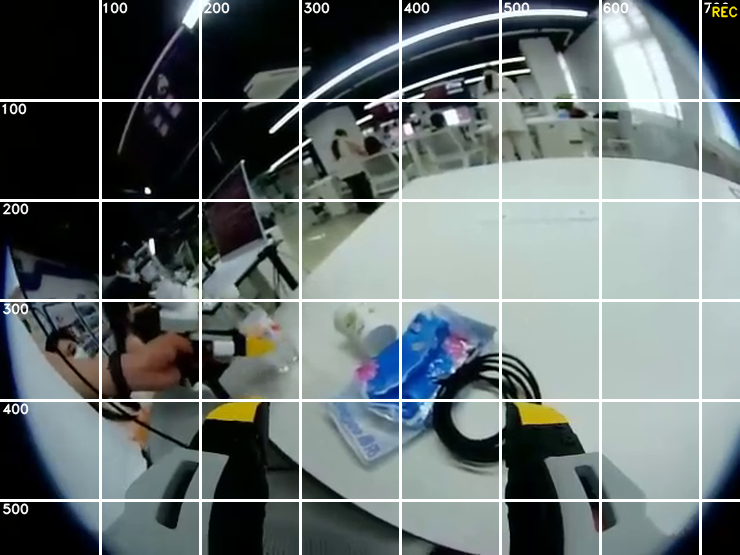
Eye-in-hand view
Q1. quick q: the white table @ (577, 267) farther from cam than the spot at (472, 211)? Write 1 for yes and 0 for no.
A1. 0

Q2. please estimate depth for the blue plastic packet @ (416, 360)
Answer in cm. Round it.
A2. Approximately 27 cm.

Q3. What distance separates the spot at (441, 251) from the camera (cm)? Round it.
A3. Approximately 50 cm.

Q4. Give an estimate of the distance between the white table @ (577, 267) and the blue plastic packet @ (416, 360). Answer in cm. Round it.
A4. Approximately 30 cm.

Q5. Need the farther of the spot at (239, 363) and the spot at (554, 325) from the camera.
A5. The spot at (239, 363).

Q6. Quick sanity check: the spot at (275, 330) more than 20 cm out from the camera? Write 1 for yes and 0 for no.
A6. 1

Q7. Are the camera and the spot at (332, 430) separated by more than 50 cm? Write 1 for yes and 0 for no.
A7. 0

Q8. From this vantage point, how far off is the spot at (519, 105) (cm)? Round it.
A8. Approximately 174 cm.

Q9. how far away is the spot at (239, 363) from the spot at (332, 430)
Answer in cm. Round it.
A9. Approximately 34 cm.

